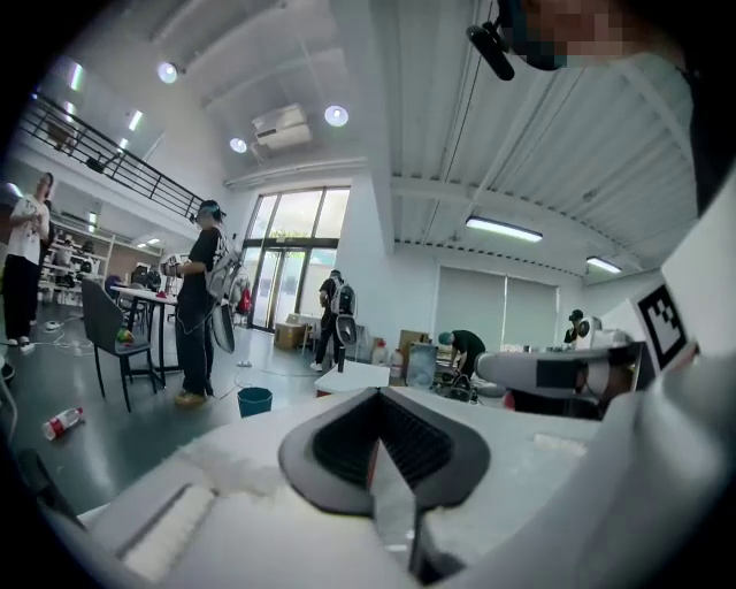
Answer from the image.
Question: Determine whether pixel [462, 285] or pixel [421, 206] is closer to the camera. Reply in plain English.
Answer: The closer one is pixel [421, 206].

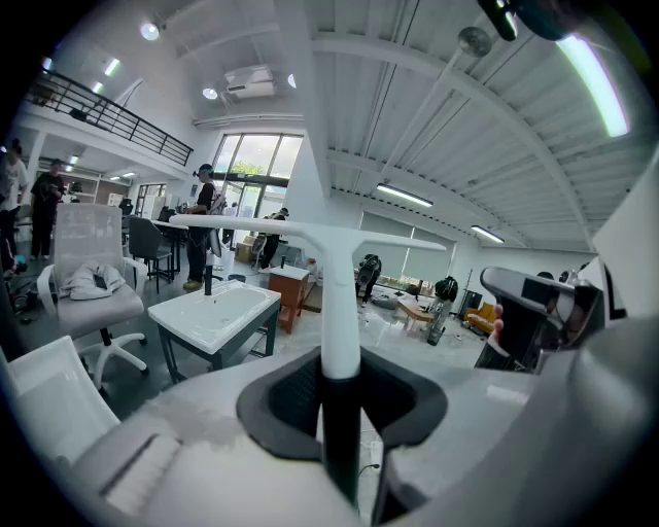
Question: Determine whether pixel [382, 281] or pixel [296, 285] is closer to the camera. Reply in plain English.
Answer: The closer one is pixel [296, 285].

